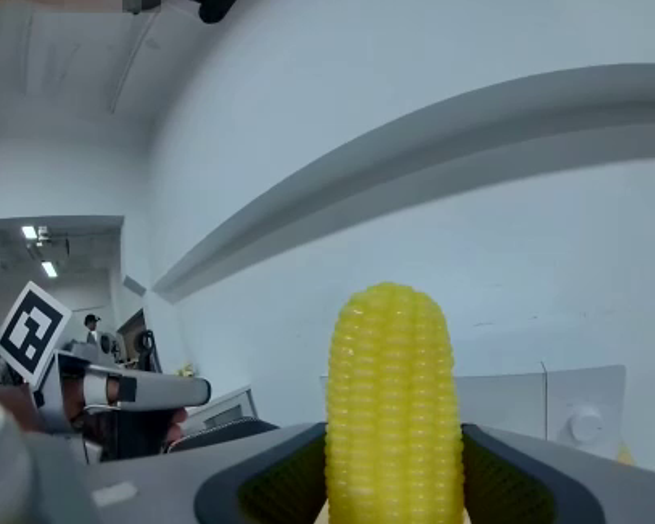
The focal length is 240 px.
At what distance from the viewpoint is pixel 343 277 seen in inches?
31.61

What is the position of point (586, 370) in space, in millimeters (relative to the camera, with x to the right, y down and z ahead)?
(266, 104, 143)

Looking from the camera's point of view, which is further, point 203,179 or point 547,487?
point 203,179

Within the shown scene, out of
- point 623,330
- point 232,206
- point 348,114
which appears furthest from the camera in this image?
point 232,206

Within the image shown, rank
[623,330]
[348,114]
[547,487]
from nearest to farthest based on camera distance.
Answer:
[547,487], [623,330], [348,114]

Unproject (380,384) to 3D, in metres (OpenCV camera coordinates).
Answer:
(0.015, 0.038, 0.068)

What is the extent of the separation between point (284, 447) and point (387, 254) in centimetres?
66.7

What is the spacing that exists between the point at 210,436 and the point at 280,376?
0.455 m

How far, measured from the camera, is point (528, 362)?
15.92 inches

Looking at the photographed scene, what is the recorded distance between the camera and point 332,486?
0.203 ft

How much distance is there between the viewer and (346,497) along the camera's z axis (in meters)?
0.056

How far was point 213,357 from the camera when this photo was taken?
5.092ft

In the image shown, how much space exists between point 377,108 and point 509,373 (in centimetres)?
62.2

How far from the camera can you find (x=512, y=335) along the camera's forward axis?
441 mm

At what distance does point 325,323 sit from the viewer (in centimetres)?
85.1

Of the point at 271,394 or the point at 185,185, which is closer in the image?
the point at 271,394

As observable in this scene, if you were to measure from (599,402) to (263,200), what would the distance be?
98.5cm

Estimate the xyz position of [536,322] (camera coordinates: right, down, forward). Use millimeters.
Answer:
(469, 122, 405)

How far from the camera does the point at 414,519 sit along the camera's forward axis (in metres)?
0.045

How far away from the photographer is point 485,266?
504mm

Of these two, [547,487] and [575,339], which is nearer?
[547,487]

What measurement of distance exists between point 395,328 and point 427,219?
23.89 inches

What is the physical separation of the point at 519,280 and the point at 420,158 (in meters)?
0.425
